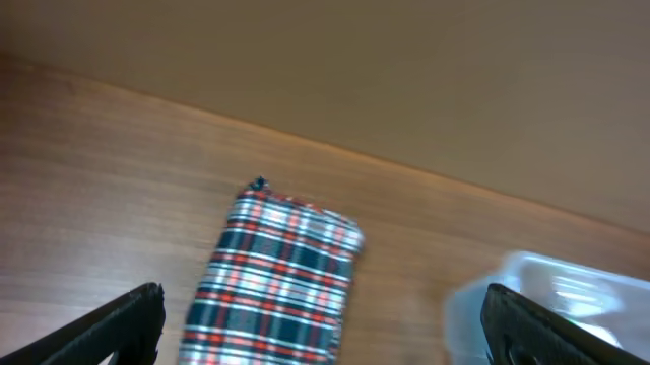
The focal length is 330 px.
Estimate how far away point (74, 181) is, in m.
0.37
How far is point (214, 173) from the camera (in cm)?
41.6
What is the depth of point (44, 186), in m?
0.36
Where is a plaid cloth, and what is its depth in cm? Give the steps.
Position in the image: (279, 284)
Edge pixels: (207, 267), (346, 302)
Size in the image = √((346 - 207)² + (302 - 267)²) = 143 px
Physical size ≈ 14.6 cm
Distance = focal length × physical size / size in the image = 330 × 14.6 / 143 = 33.7 cm
